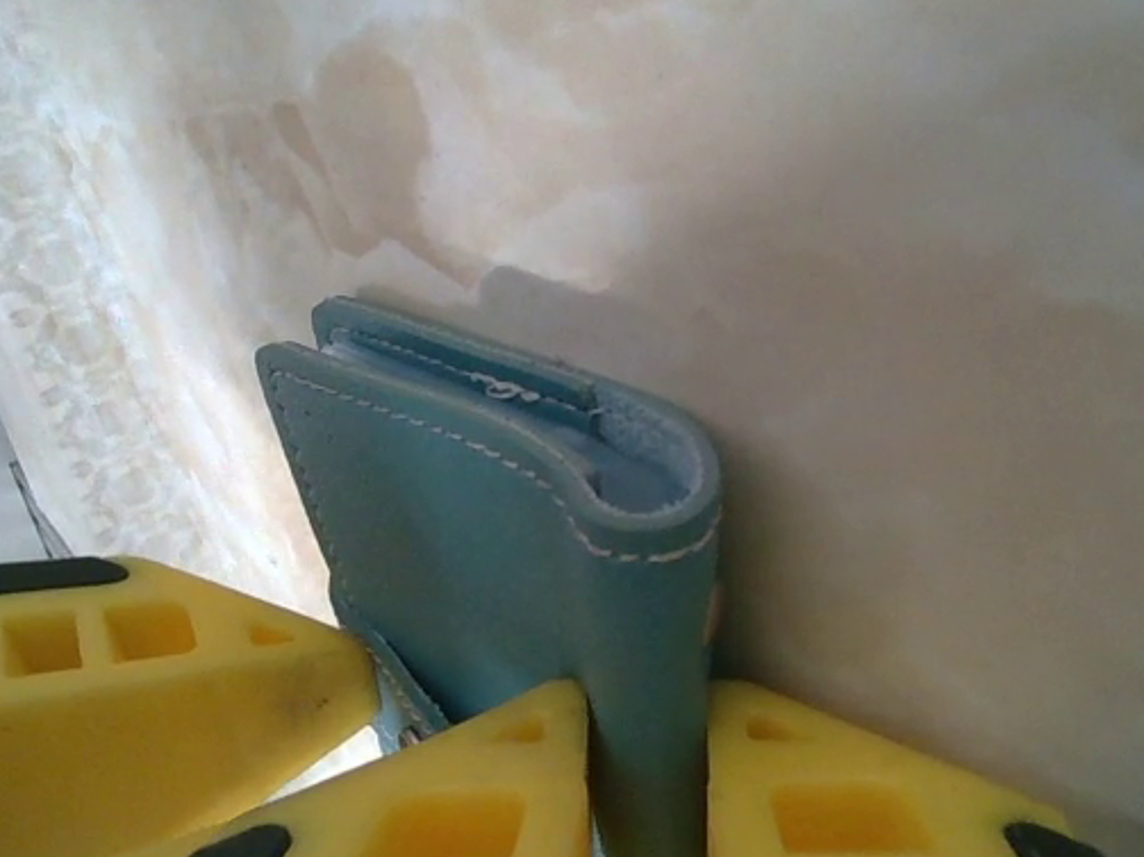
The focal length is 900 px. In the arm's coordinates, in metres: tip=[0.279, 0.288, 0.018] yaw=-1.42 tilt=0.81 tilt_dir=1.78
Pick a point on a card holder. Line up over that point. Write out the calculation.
Card holder: at (465, 519)
Spot straight below the gripper: (701, 689)
Offset right in the picture ≈ -0.018 m
Offset up in the picture ≈ 0.021 m
Picture right, in the arm's axes = (cos(yaw), sin(yaw)) = (cos(-1.42), sin(-1.42)) = (0.150, -0.989)
Picture up, in the arm's axes = (-sin(yaw), cos(yaw)) = (0.989, 0.150)
Move = offset right × picture right + offset up × picture up = -0.018 × (0.150, -0.989) + 0.021 × (0.989, 0.150) = (0.018, 0.021) m
Target = tip + move = (0.279, 0.288) + (0.018, 0.021) = (0.297, 0.309) m
Length of the move = √(0.018² + 0.021²) = 0.028 m
Lined up before the move (within 0.02 m)? 0.028 ≥ 0.02, so no
